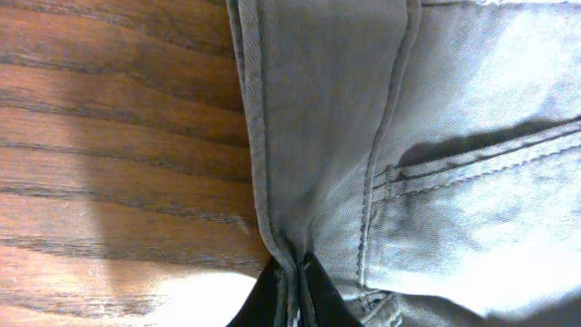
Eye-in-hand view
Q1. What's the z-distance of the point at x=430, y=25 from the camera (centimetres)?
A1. Approximately 8.7 cm.

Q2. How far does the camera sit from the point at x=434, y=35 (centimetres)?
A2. Somewhere near 8.8 cm.

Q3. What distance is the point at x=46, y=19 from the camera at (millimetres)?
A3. 64 mm or so.

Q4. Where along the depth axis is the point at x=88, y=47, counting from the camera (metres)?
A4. 0.067 m from the camera.

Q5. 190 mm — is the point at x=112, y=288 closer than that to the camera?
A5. Yes

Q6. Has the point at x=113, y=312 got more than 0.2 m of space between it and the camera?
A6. No

